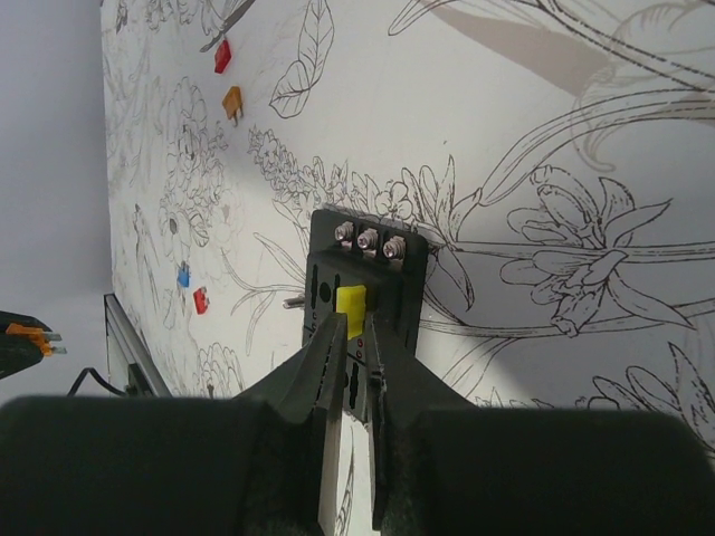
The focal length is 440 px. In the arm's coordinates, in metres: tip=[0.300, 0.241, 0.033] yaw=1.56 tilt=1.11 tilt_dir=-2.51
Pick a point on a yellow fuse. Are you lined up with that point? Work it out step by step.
Yellow fuse: at (351, 296)
Where the gripper would land, going straight down: (356, 321)
Offset right in the image ≈ -0.001 m
Offset up in the image ≈ 0.009 m
Image right, in the arm's axes = (cos(yaw), sin(yaw)) = (cos(1.56), sin(1.56)) = (0.011, 1.000)
Image up, in the arm's axes = (-sin(yaw), cos(yaw)) = (-1.000, 0.011)
Move = offset right * image right + offset up * image up = -0.001 * (0.011, 1.000) + 0.009 * (-1.000, 0.011) = (-0.009, -0.001) m
Goal = tip + move = (0.300, 0.241) + (-0.009, -0.001) = (0.291, 0.240) m
Distance to move = sqrt((-0.009)^2 + (-0.001)^2) = 0.009 m
Lined up (within 0.02 m)? 0.009 < 0.02, so yes
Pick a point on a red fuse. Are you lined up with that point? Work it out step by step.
Red fuse: at (221, 58)
Where the gripper would land, going straight down: (356, 321)
Offset right in the image ≈ -0.164 m
Offset up in the image ≈ 0.143 m
Image right, in the arm's axes = (cos(yaw), sin(yaw)) = (cos(1.56), sin(1.56)) = (0.011, 1.000)
Image up, in the arm's axes = (-sin(yaw), cos(yaw)) = (-1.000, 0.011)
Move = offset right * image right + offset up * image up = -0.164 * (0.011, 1.000) + 0.143 * (-1.000, 0.011) = (-0.145, -0.162) m
Goal = tip + move = (0.300, 0.241) + (-0.145, -0.162) = (0.155, 0.079) m
Distance to move = sqrt((-0.145)^2 + (-0.162)^2) = 0.217 m
Lined up (within 0.02 m)? 0.217 >= 0.02, so no
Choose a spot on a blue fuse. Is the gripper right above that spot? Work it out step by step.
Blue fuse: at (184, 274)
Where the gripper would land, going straight down: (356, 321)
Offset right in the image ≈ -0.278 m
Offset up in the image ≈ -0.004 m
Image right, in the arm's axes = (cos(yaw), sin(yaw)) = (cos(1.56), sin(1.56)) = (0.011, 1.000)
Image up, in the arm's axes = (-sin(yaw), cos(yaw)) = (-1.000, 0.011)
Move = offset right * image right + offset up * image up = -0.278 * (0.011, 1.000) + (-0.004) * (-1.000, 0.011) = (0.001, -0.278) m
Goal = tip + move = (0.300, 0.241) + (0.001, -0.278) = (0.301, -0.037) m
Distance to move = sqrt(0.001^2 + (-0.278)^2) = 0.278 m
Lined up (within 0.02 m)? 0.278 >= 0.02, so no
